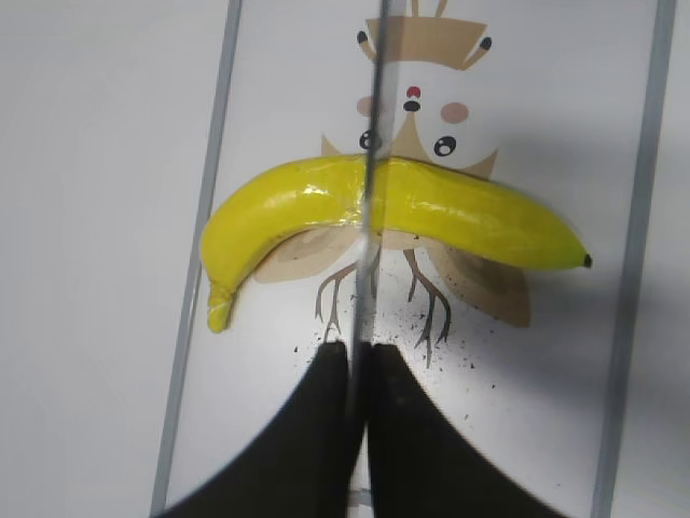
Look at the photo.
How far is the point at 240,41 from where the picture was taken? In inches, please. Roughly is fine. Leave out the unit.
11
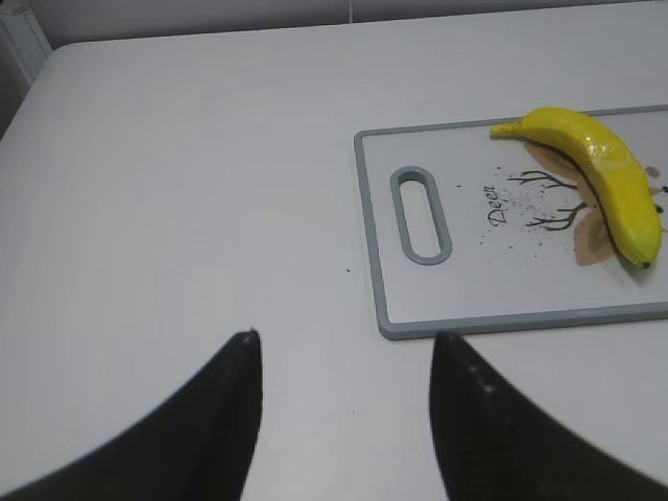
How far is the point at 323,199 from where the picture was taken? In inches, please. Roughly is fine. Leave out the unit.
18
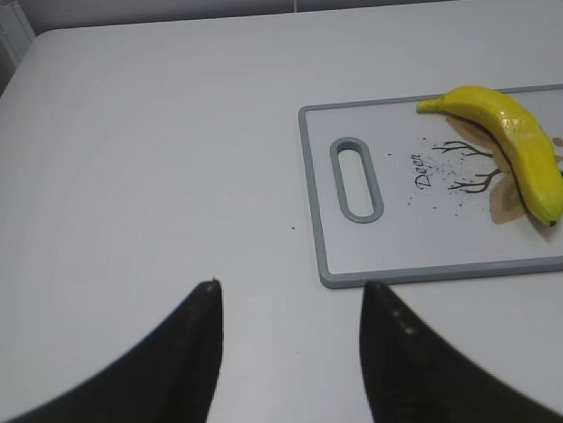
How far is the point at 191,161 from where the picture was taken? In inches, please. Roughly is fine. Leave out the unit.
19
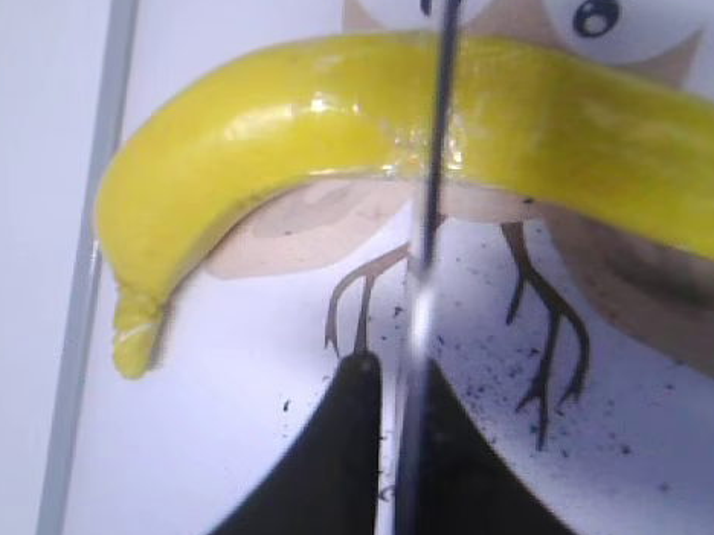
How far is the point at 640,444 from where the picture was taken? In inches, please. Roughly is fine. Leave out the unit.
7
